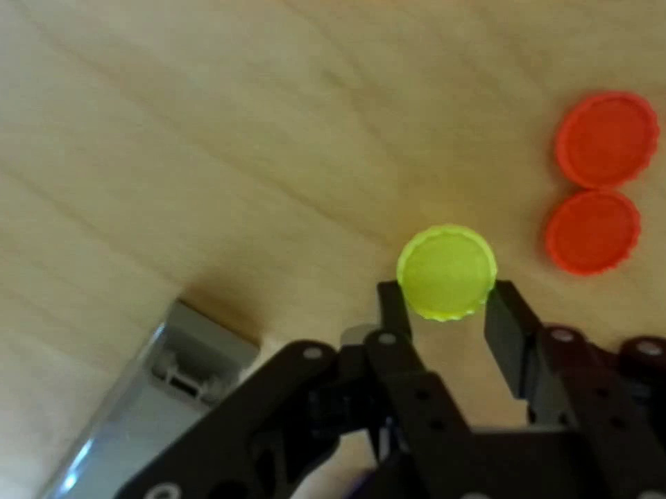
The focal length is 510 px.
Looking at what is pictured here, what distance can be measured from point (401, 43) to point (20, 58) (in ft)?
0.394

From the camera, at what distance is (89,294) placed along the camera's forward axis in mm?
196

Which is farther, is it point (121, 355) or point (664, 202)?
point (121, 355)

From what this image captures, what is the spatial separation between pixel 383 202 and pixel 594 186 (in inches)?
2.76

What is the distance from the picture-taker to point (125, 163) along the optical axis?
177 millimetres

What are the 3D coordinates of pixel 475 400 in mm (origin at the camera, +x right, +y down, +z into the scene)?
(59, 63, 207)

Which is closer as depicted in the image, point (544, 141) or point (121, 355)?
point (544, 141)

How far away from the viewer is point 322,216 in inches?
7.09

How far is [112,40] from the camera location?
0.163 meters

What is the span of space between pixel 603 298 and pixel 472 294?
0.064 meters

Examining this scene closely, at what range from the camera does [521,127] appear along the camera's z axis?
16.5 cm

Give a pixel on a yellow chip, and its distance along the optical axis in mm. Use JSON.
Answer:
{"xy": [446, 272], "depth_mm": 158}

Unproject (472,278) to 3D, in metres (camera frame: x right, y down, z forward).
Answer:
(0.044, 0.009, 0.157)

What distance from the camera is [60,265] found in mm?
192

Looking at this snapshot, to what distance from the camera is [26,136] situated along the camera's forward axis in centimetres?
17.5

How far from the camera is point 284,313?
195mm

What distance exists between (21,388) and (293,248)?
0.425ft
